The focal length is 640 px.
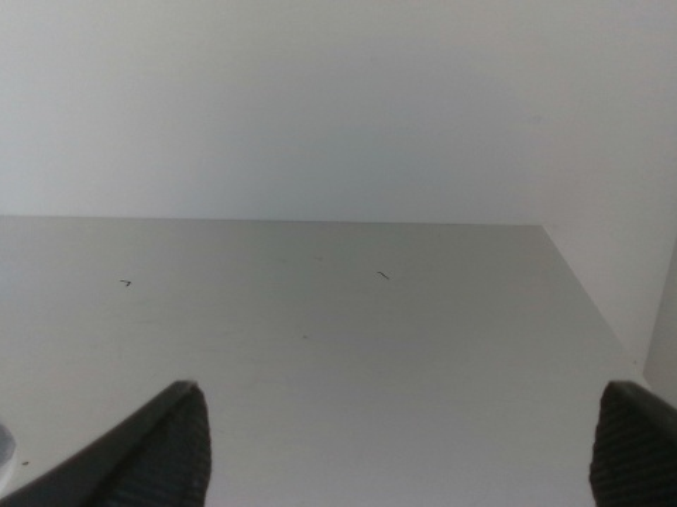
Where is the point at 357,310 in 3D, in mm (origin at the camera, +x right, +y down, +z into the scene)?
(15, 45, 501)

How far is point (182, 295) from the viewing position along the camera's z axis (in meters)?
0.52

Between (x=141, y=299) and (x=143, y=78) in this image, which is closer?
(x=141, y=299)

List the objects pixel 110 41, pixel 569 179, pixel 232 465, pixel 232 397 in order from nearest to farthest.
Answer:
pixel 232 465 < pixel 232 397 < pixel 110 41 < pixel 569 179

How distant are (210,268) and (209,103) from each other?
0.546 feet

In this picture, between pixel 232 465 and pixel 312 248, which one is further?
pixel 312 248

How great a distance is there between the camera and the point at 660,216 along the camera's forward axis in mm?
665

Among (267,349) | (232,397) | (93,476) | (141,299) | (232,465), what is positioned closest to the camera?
(93,476)

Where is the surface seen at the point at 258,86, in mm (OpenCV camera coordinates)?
(-76, -159, 611)

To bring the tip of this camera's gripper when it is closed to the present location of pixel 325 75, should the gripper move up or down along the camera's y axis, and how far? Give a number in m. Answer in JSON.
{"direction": "up", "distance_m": 0.202}

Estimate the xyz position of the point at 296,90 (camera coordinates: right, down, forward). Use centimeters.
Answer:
(-4.0, -15.6, 61.2)

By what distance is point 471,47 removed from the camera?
1.944 ft

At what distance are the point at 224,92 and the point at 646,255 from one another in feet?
1.56

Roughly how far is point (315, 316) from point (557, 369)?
18.1 centimetres

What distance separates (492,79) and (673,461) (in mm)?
562

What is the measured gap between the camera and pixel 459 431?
36.8 cm

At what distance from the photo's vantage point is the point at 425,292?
530 millimetres

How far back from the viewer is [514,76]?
23.77 inches

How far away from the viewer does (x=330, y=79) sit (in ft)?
1.99

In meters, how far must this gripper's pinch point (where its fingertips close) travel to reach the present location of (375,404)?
0.28

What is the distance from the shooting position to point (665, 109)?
616 mm

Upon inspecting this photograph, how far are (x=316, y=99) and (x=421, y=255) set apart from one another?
0.18 m

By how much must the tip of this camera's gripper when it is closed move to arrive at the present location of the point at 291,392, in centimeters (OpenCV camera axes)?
(-4.2, 5.5, 28.4)

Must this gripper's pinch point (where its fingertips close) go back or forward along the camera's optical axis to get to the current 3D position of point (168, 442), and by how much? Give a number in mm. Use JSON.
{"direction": "back", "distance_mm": 19}

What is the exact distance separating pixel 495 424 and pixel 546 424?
30 millimetres

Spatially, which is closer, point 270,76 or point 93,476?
point 93,476

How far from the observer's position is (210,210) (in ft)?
2.18
